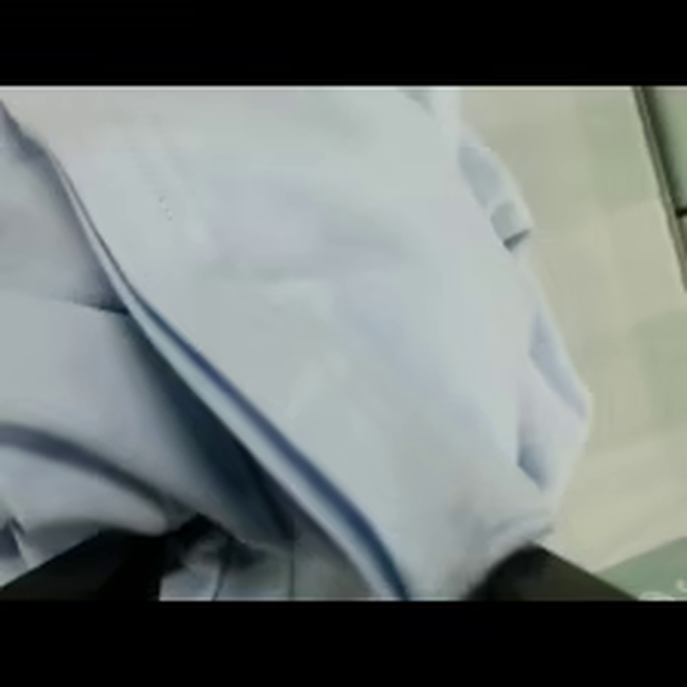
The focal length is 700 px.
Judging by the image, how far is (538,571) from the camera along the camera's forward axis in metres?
0.145
